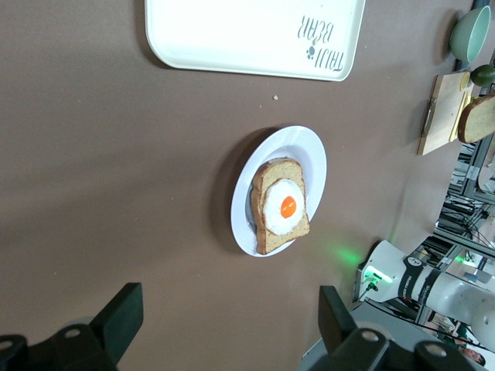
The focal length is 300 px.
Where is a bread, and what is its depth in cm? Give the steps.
Location: (277, 169)
Edge pixels: (274, 159), (283, 243)
Apparent size = √((283 - 274)² + (243 - 159)²) = 84 px
True size ≈ 13.9 cm
Depth = focal length × true size / apparent size = 300 × 13.9 / 84 = 49.6 cm
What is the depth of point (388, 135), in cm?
75.4
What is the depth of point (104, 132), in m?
0.30
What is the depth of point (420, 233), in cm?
129.2
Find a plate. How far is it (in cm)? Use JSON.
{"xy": [298, 143], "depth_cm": 46.7}
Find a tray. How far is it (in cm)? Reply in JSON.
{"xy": [303, 39], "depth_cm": 43.9}
